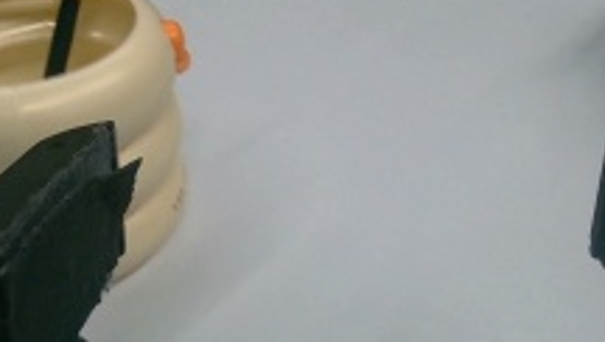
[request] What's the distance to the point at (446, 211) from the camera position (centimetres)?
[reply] 30.1 centimetres.
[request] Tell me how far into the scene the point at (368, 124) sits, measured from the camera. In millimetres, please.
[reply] 344 millimetres.
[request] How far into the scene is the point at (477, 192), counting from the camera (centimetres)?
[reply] 31.2 centimetres.
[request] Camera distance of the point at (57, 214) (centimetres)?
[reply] 7.6 centimetres.
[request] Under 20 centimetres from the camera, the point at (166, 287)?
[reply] No.
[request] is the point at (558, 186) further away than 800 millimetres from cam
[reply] No.
